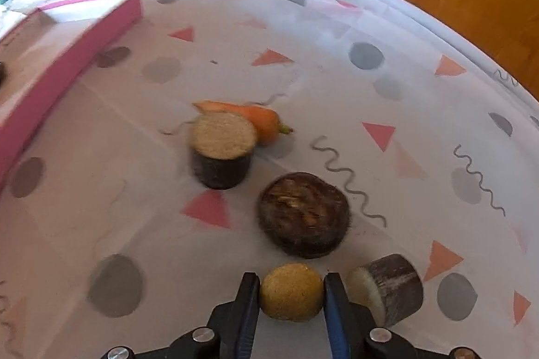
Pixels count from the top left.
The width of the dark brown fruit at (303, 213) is 4 cm.
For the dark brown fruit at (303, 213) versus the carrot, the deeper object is the carrot.
